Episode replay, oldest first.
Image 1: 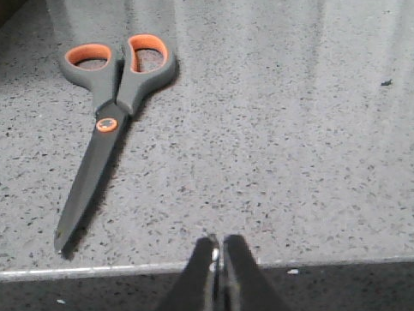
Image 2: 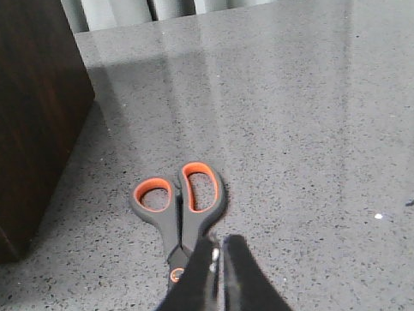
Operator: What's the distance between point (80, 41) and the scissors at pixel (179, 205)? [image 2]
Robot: 470mm
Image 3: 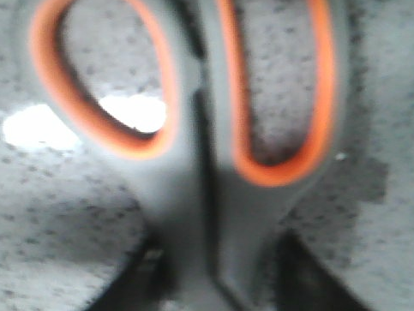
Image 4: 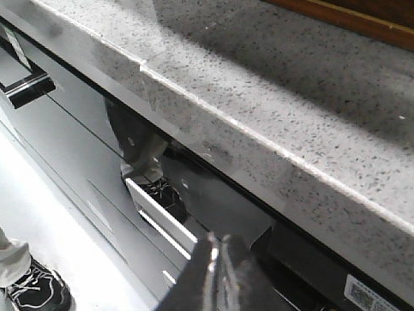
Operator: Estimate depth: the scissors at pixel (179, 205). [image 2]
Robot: 336mm
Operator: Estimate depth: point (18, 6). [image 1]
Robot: 402mm
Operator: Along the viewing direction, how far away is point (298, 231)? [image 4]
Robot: 292mm
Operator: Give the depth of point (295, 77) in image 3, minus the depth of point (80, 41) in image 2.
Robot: -593mm
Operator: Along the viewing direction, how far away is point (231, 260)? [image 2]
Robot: 96mm
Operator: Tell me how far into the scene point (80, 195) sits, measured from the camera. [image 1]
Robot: 188mm
